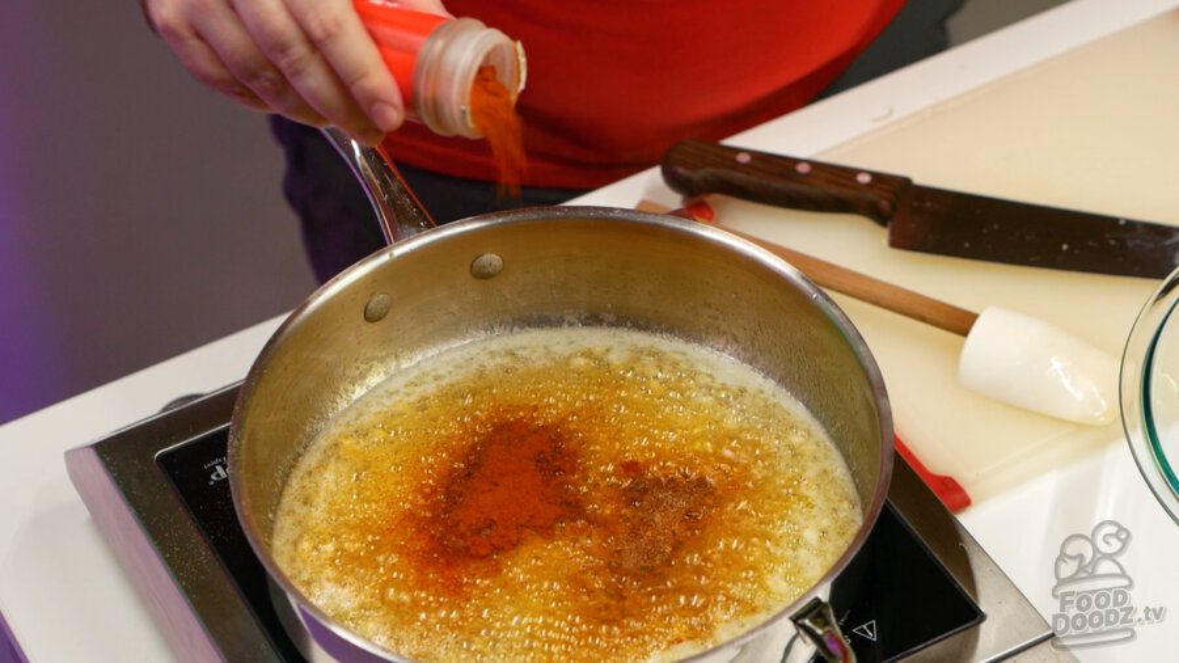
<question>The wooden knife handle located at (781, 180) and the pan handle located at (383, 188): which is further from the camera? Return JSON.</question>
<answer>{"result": "wooden knife handle"}</answer>
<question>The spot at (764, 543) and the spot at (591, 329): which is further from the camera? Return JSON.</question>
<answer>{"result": "spot at (591, 329)"}</answer>
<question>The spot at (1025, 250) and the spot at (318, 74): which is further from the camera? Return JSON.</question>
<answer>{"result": "spot at (1025, 250)"}</answer>
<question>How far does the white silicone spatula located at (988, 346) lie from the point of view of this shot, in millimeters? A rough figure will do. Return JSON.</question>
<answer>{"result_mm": 860}</answer>
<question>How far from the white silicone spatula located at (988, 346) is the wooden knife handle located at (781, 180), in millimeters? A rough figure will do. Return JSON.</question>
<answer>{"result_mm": 151}</answer>
